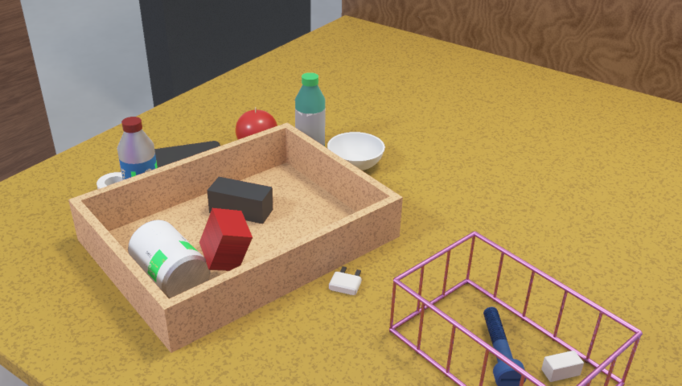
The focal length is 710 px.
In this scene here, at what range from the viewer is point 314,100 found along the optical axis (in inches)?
49.71

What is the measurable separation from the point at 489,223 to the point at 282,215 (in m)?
0.337

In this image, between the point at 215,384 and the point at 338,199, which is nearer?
the point at 215,384

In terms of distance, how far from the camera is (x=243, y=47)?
2.910 metres

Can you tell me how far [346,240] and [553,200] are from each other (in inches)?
15.81

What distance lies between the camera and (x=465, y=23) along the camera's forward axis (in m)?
1.753

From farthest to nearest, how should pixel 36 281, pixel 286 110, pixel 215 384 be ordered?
pixel 286 110
pixel 36 281
pixel 215 384

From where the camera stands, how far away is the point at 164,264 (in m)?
0.948

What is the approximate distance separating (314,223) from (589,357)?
459mm

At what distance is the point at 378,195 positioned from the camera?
1.106m

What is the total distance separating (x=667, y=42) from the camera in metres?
1.499

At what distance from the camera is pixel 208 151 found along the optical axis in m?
1.183

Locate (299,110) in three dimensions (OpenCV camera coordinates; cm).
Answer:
(-7.4, -14.8, 127.5)

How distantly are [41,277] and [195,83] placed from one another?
1810mm

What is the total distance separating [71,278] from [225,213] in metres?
0.253

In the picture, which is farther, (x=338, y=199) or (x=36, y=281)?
(x=338, y=199)

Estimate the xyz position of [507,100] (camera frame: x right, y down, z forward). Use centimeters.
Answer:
(35.8, -20.0, 153.5)

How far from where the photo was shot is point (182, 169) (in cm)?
115.2

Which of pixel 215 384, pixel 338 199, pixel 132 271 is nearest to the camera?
pixel 215 384

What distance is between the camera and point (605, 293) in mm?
1022

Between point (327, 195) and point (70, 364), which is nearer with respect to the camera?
point (70, 364)

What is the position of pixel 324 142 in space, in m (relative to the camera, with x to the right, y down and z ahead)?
(-0.031, -0.094, 1.328)

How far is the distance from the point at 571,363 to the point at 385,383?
230 mm
